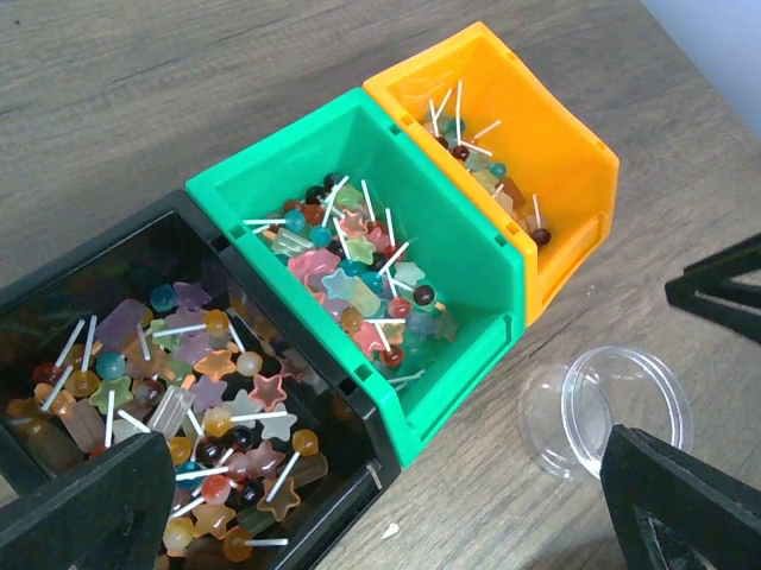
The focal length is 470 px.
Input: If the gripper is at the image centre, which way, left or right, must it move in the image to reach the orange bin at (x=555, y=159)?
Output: right
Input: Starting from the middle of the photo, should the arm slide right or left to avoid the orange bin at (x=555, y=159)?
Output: left
